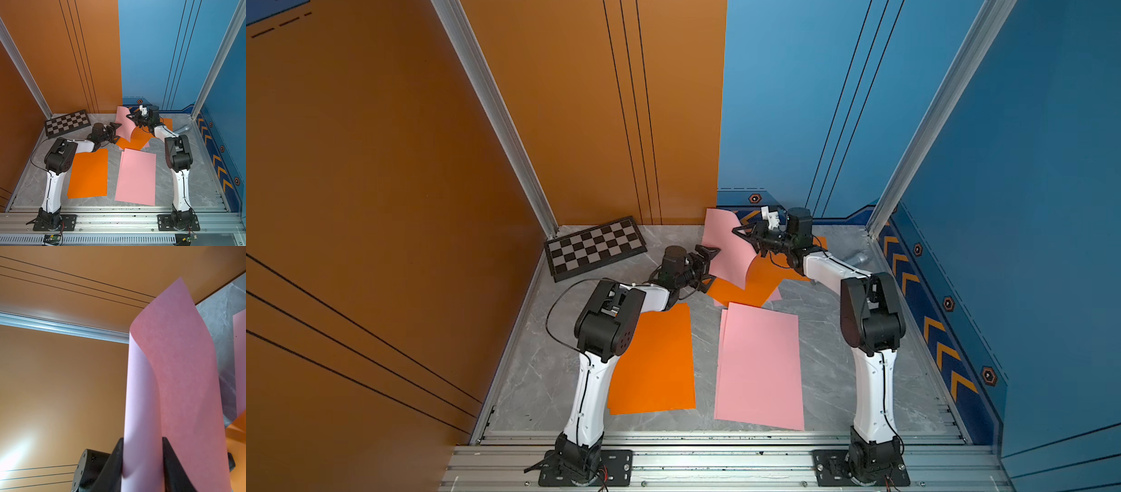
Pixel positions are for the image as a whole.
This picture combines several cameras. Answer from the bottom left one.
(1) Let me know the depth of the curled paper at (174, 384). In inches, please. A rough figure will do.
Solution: 5
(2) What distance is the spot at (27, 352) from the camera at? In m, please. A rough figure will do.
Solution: 0.71
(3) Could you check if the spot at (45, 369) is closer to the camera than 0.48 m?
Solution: No
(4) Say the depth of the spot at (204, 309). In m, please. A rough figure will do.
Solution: 0.28
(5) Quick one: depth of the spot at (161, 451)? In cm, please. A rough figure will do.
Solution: 7
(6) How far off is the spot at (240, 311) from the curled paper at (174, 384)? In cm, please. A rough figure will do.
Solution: 19
